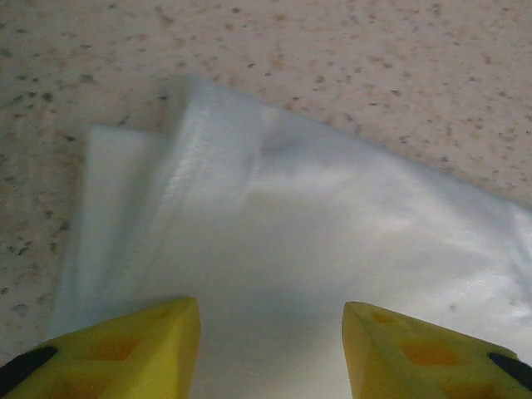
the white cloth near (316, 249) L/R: right
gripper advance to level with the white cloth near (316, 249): 3.4 centimeters
